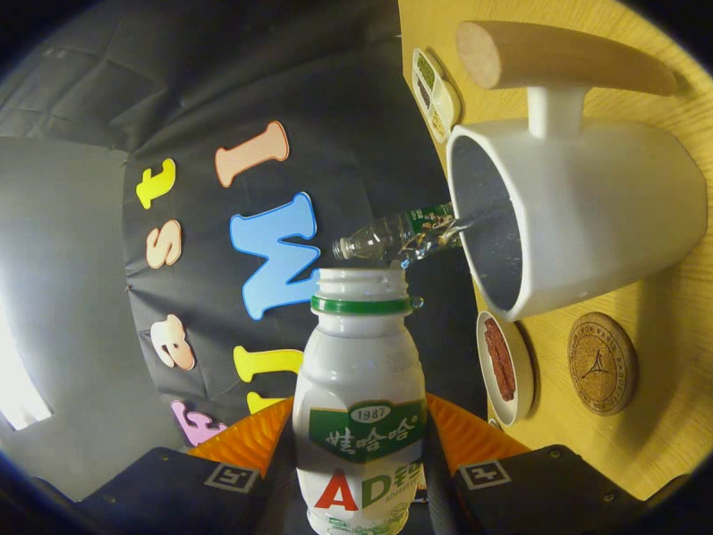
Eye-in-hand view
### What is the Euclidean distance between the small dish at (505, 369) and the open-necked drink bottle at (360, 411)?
About 0.299m apart.

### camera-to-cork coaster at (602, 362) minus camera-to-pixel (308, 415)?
That's about 0.032m.

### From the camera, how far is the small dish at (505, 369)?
About 0.309m.

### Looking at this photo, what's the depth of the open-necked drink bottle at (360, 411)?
0.089m.

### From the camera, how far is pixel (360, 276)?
Roughly 0.100m.

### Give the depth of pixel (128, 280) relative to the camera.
Estimated at 1.043m.

